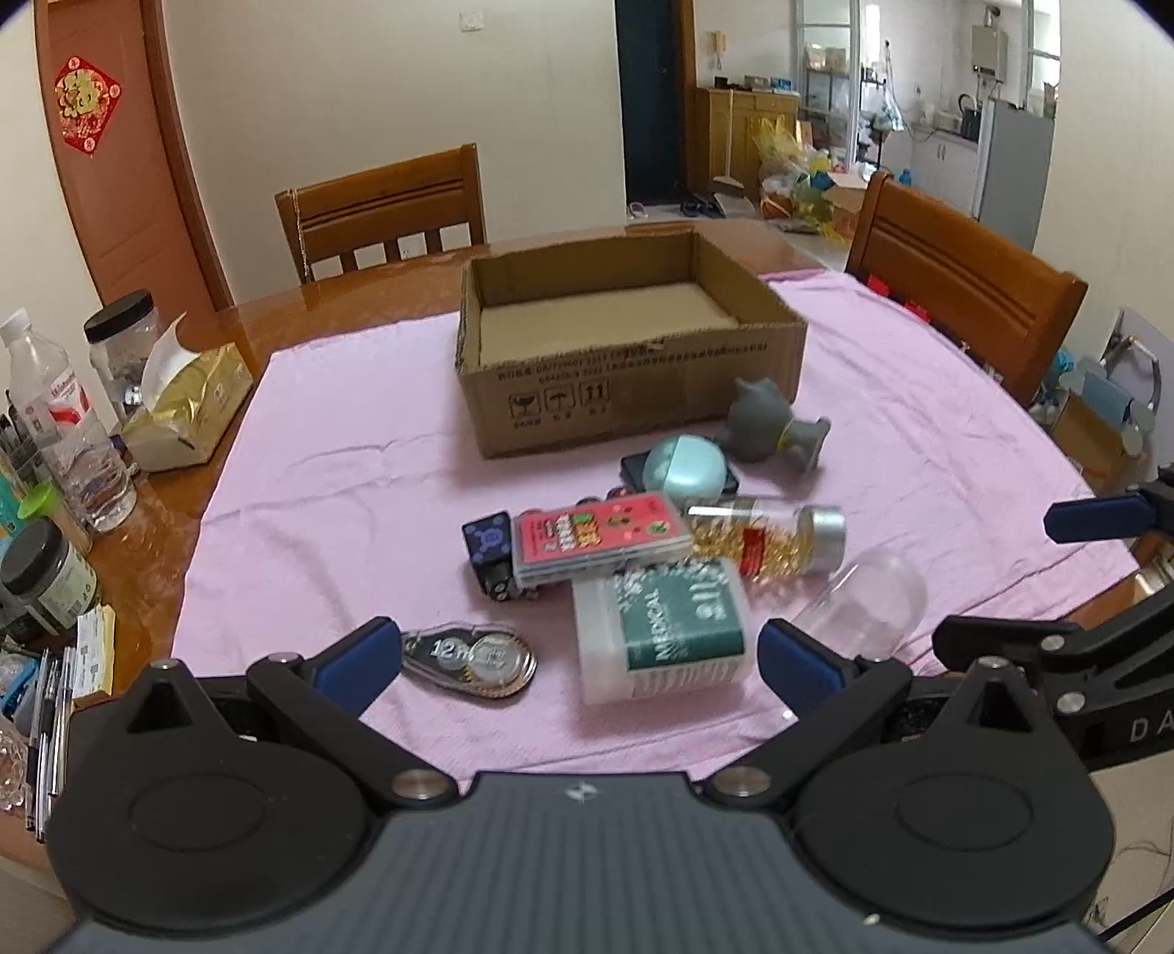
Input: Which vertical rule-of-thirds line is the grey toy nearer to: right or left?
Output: right
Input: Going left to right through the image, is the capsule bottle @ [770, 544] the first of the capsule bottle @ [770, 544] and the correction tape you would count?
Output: no
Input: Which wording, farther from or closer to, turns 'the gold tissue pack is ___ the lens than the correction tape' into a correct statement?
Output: farther from
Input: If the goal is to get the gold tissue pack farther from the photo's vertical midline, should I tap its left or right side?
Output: right
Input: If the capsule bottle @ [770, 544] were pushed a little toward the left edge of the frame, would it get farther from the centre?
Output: no
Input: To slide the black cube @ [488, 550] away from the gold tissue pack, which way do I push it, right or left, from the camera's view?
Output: right
